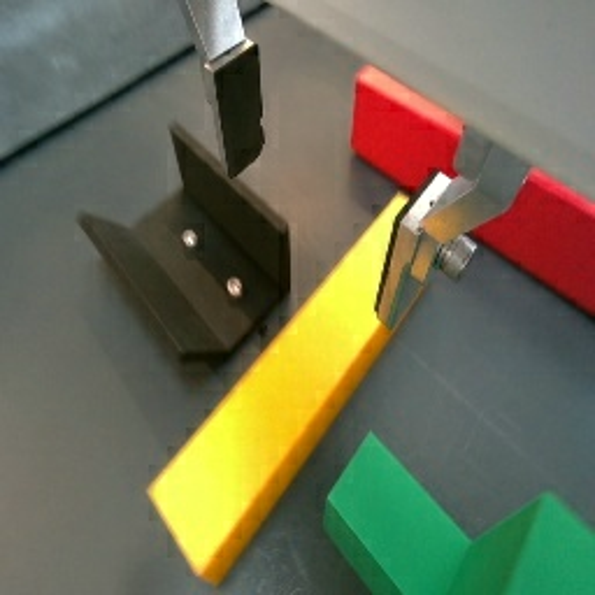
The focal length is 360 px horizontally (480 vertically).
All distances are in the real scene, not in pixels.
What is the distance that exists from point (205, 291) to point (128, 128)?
0.186 metres

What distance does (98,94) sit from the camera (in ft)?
1.200

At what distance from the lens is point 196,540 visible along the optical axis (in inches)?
6.03

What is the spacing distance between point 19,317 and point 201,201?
142mm

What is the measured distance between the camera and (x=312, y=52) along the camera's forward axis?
1.338 ft

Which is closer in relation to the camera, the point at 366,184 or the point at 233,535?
the point at 233,535

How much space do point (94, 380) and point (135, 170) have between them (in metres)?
0.156

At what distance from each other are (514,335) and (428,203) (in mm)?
161

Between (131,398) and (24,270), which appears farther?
(24,270)

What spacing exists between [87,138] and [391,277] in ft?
1.099

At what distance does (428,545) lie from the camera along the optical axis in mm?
142

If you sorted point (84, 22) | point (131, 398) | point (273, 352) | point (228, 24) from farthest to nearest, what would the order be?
point (84, 22), point (131, 398), point (273, 352), point (228, 24)

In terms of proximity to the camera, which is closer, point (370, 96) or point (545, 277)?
point (545, 277)

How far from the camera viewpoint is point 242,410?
179mm

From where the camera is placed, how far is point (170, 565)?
182 mm

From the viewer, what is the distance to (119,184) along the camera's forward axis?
1.032 feet

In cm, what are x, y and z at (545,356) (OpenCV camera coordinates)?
(16.1, 2.8, 22.8)

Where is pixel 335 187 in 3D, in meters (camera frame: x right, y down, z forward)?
(0.038, -0.069, 0.304)

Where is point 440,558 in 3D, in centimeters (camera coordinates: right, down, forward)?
(5.8, 7.6, 14.0)

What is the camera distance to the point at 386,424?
21.1cm

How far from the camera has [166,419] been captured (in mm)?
217

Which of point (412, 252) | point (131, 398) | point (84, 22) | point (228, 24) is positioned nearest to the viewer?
point (412, 252)

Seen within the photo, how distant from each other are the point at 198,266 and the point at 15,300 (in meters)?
0.135
